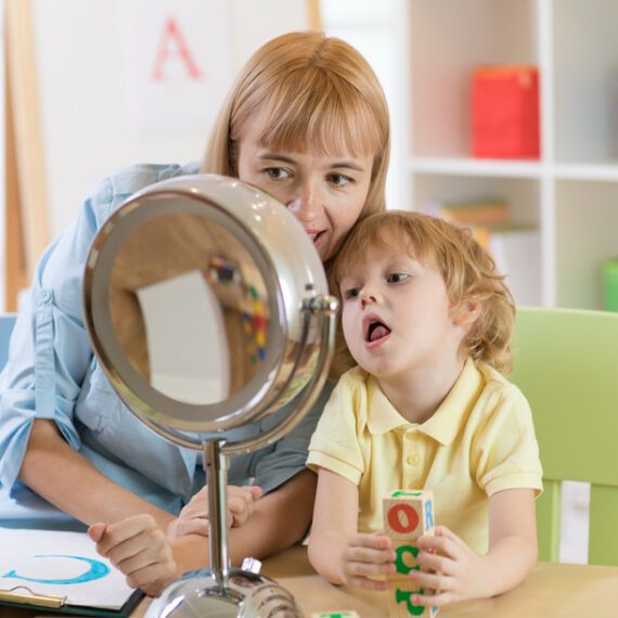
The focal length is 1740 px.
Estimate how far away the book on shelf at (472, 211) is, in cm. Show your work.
Edge pixels: (425, 211), (509, 205)
Physical span ≈ 18.1 cm
Span in pixels = √((509 - 425)² + (211 - 205)²) = 84 px
Depth = focal length · physical span / span in pixels = 1740 · 18.1 / 84 = 374.9 cm
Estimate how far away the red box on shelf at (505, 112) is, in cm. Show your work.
Edge pixels: (505, 65), (505, 159)
Physical span ≈ 18.7 cm
Span in pixels = 159 - 65 = 94 px
Depth = focal length · physical span / span in pixels = 1740 · 18.7 / 94 = 346.1 cm
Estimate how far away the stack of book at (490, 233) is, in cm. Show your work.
Edge pixels: (434, 202), (538, 306)
Physical span ≈ 30.4 cm
Span in pixels = √((538 - 434)² + (306 - 202)²) = 147 px
Depth = focal length · physical span / span in pixels = 1740 · 30.4 / 147 = 359.8 cm
